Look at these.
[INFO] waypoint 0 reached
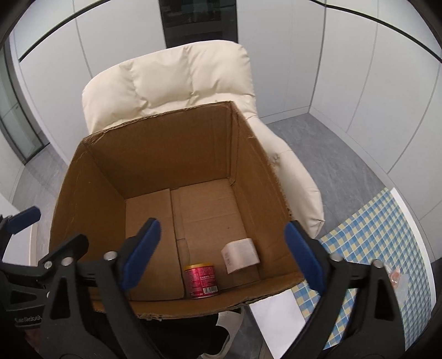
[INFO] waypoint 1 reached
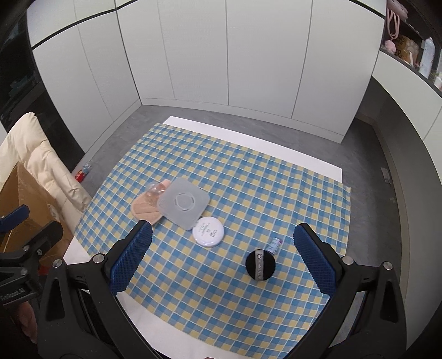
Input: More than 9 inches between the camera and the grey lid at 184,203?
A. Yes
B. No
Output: A
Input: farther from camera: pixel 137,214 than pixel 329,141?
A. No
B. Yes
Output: A
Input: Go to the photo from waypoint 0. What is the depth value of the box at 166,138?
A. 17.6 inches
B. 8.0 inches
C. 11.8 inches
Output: C
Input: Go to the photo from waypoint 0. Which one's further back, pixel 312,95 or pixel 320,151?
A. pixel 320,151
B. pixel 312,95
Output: B
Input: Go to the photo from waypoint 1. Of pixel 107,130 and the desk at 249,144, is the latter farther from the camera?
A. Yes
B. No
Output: B
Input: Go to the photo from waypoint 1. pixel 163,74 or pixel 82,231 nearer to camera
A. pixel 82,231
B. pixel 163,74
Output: A
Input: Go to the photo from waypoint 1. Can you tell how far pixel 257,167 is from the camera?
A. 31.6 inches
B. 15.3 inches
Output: B
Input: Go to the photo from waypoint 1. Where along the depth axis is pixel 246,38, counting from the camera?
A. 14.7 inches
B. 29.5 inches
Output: B
